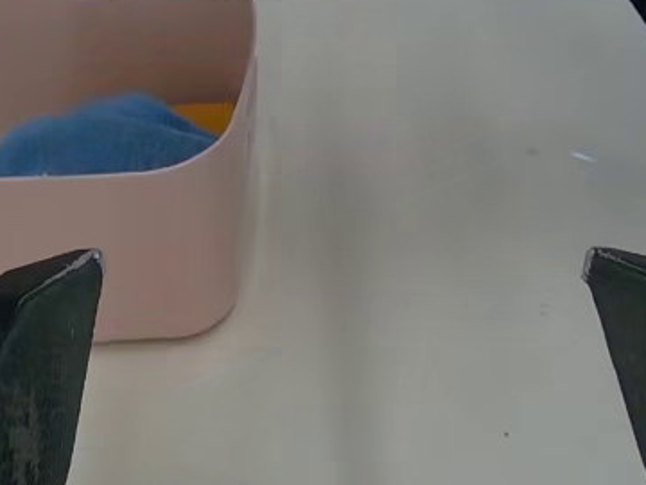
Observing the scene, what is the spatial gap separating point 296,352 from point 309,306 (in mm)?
25

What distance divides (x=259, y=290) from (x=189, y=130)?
7.7cm

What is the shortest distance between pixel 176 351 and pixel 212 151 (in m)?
0.092

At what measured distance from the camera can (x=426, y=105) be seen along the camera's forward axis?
1.371 ft

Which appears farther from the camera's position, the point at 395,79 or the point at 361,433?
the point at 395,79

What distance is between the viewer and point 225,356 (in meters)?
0.292

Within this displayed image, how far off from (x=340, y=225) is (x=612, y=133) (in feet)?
0.534

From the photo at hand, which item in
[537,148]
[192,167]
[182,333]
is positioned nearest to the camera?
[192,167]

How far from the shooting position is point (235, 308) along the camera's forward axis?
31.1 cm

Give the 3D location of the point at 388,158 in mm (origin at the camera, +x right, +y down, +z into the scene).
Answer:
(35, -45, 382)

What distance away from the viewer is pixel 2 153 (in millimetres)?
288

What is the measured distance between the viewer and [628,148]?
1.247 feet

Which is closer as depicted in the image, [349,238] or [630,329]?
[630,329]

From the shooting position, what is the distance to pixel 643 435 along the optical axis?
0.093 m

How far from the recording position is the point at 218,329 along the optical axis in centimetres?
30.3

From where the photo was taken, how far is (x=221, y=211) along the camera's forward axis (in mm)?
272

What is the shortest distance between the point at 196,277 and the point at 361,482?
0.320 ft

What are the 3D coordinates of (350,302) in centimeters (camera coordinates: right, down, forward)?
(1.2, 2.5, 31.0)

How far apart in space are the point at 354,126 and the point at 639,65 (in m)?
0.184

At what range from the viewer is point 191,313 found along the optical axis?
0.958 feet

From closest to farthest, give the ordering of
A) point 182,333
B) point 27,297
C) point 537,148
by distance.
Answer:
point 27,297 → point 182,333 → point 537,148

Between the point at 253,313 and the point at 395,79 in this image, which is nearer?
the point at 253,313

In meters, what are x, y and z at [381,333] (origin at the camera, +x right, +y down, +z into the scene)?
(0.023, 0.037, 0.296)
